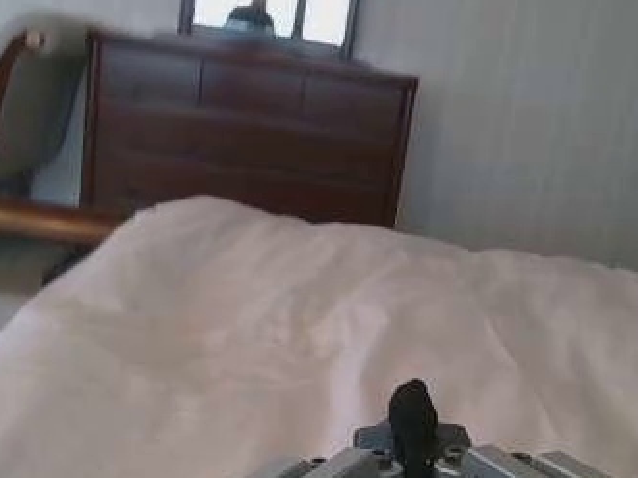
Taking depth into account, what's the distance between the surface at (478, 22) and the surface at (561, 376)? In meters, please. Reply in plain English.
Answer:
The surface at (478, 22) and the surface at (561, 376) are 2.664 meters apart.
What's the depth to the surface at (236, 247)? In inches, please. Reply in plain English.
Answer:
Measured from the camera, the surface at (236, 247) is 42.5 inches away.
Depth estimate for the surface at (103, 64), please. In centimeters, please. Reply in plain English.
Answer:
The surface at (103, 64) sits 272.5 centimeters from the camera.
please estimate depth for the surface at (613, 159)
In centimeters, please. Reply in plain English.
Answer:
From the viewpoint of this photo, the surface at (613, 159) is 328.9 centimeters away.
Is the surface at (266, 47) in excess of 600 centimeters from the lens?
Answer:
Nope
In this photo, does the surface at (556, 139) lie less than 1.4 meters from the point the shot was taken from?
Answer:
Nope
